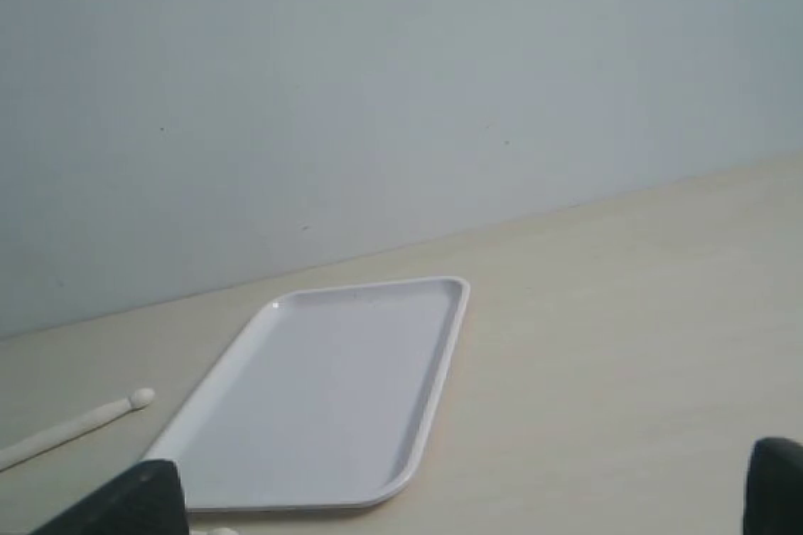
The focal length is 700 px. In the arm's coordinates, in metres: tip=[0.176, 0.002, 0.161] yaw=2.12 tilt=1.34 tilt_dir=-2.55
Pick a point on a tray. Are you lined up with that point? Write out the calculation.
Tray: pixel (326, 392)
Where the gripper would land if lowered vertically: below the image
Offset right in the image ≈ -0.129 m
Offset up in the image ≈ 0.308 m
Image right, in the arm's axes = (cos(yaw), sin(yaw)) = (cos(2.12), sin(2.12)) = (-0.522, 0.853)
Image up, in the arm's axes = (-sin(yaw), cos(yaw)) = (-0.853, -0.522)
Move = offset right × image right + offset up × image up = -0.129 × (-0.522, 0.853) + 0.308 × (-0.853, -0.522) = (-0.195, -0.271) m
Goal = tip + move = (0.176, 0.002) + (-0.195, -0.271) = (-0.019, -0.269) m
Length of the move = √((-0.195)² + (-0.271)²) = 0.334 m
Lined up (within 0.02 m)? 0.334 ≥ 0.02, so no
